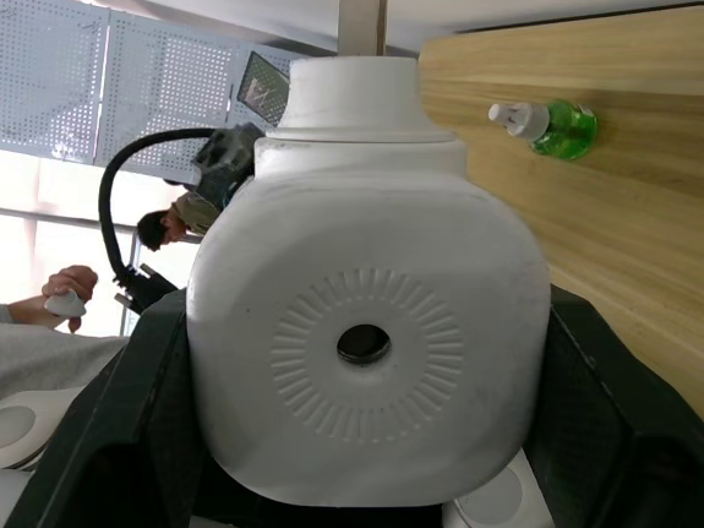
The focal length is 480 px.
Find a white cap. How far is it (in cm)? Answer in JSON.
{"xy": [525, 119], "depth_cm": 35.6}
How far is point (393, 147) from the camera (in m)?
0.071
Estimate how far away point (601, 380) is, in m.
0.061
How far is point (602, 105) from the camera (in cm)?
38.2
